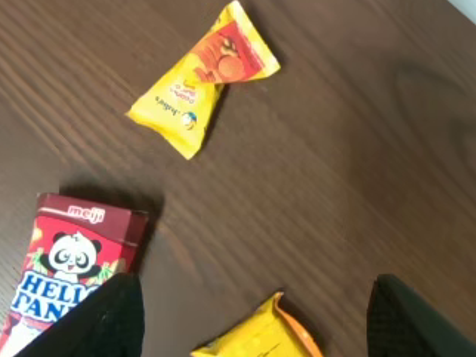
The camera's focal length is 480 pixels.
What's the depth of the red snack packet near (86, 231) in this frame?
approximately 32.0 centimeters

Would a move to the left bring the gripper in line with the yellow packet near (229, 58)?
yes

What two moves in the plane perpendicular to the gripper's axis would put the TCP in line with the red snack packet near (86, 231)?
11.1 centimeters left / 13.1 centimeters down

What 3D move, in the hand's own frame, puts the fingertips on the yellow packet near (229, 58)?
1.8 centimeters left / 4.6 centimeters down / 29.6 centimeters forward

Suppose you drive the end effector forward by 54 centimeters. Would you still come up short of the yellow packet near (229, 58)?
no

